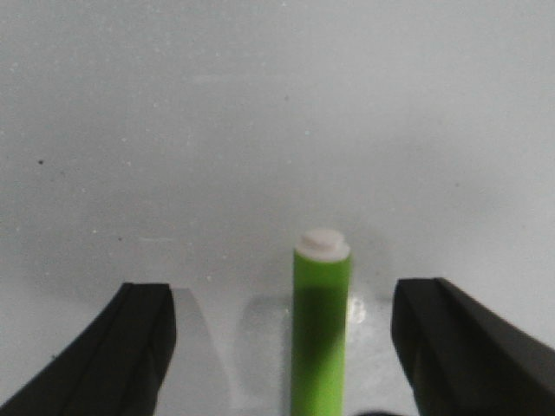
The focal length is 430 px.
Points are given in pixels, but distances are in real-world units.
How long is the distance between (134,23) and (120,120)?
26mm

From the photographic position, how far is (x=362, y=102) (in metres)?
0.119

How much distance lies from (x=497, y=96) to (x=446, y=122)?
16 mm

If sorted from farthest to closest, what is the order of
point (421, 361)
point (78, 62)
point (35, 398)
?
point (78, 62)
point (421, 361)
point (35, 398)

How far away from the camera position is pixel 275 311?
5.18 inches

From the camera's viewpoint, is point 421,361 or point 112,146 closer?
point 421,361

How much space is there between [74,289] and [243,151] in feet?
0.213

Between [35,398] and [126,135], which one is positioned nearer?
[35,398]

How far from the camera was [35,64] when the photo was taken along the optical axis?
114mm

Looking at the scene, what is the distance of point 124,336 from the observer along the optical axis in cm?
8.8

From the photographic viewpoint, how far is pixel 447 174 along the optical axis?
12.5 centimetres

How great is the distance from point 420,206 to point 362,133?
28 millimetres

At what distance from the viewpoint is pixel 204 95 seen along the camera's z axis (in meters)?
0.117

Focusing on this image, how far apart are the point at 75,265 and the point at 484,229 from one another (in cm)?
12.1

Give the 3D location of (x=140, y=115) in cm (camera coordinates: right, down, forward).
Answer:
(-3.7, -2.3, 11.7)

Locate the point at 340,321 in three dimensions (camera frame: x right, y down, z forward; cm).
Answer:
(1.9, 3.6, 12.3)

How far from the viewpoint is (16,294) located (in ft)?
0.415

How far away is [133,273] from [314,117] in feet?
0.229

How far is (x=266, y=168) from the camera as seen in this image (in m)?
0.122

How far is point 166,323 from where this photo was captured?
10.3cm

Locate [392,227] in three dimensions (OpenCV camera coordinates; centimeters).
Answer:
(3.5, 0.9, 12.7)

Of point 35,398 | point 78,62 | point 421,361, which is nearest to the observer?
point 35,398
